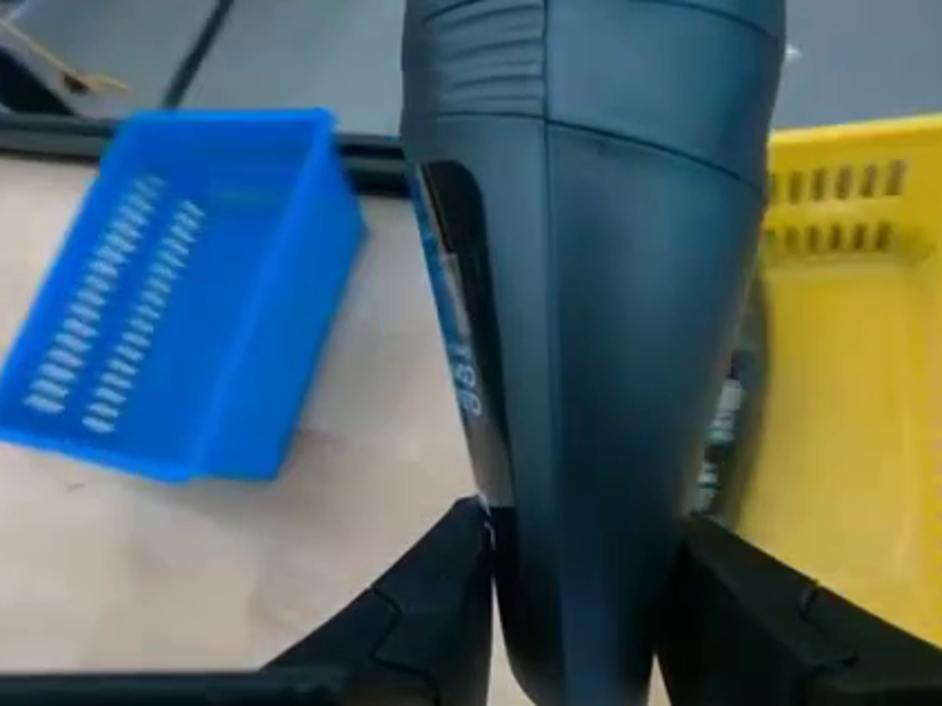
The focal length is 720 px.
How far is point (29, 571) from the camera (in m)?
0.316
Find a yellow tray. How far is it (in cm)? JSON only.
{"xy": [889, 380], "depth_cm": 22.5}
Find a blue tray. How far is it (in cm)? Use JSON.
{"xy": [183, 289], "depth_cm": 34.1}
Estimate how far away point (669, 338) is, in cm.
7.2
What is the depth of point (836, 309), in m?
0.238
